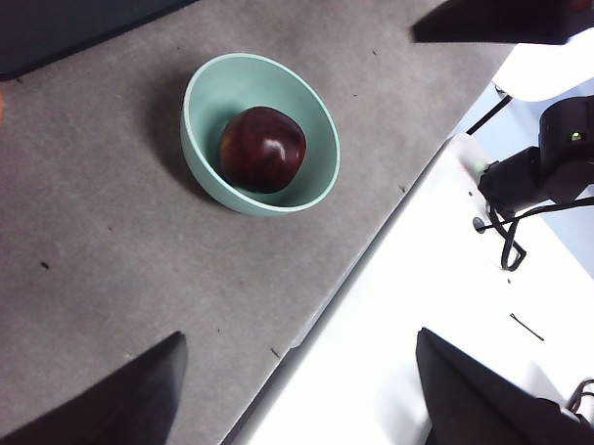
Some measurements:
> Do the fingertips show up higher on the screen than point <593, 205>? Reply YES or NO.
NO
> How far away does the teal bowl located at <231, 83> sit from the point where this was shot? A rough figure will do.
33 centimeters
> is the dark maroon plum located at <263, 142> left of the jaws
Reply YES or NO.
YES
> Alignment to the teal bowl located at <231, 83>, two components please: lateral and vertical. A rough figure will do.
5 centimeters left / 6 centimeters up
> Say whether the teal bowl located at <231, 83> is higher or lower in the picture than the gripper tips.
higher
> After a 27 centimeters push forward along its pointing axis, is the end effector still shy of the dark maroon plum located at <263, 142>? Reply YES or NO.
NO
